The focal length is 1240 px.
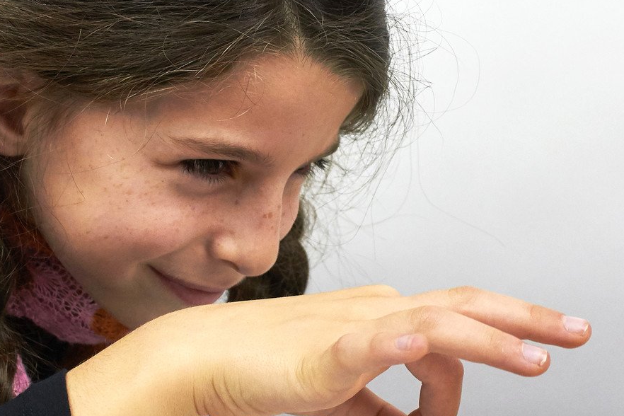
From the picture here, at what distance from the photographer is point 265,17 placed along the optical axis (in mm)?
826

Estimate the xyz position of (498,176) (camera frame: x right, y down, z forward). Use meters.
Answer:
(0.23, -0.04, 1.55)

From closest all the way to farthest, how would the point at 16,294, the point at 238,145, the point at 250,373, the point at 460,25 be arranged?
the point at 250,373 < the point at 238,145 < the point at 16,294 < the point at 460,25

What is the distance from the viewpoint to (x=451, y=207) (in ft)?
5.11

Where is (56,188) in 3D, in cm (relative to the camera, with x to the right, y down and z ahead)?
(-17, -1, 86)

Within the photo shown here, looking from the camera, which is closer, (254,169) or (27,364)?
(254,169)

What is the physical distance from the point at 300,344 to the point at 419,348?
77 millimetres

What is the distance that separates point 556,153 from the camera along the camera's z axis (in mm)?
1533

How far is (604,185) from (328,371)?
3.22 ft

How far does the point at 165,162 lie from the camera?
32.3 inches

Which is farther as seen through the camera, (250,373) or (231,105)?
(231,105)

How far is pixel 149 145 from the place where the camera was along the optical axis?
817 mm

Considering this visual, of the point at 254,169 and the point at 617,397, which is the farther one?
the point at 617,397

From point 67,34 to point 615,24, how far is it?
88 centimetres

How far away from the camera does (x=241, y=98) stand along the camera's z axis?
81 cm

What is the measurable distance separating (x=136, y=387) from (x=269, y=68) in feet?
0.82

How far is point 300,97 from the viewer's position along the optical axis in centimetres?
83

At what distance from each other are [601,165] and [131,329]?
73 centimetres

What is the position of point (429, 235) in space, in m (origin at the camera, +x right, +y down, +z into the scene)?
(0.15, 0.03, 1.57)

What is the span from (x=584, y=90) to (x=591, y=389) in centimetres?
40

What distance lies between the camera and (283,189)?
2.85ft

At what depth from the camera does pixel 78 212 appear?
33.3 inches

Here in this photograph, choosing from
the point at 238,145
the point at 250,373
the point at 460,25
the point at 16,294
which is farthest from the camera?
the point at 460,25
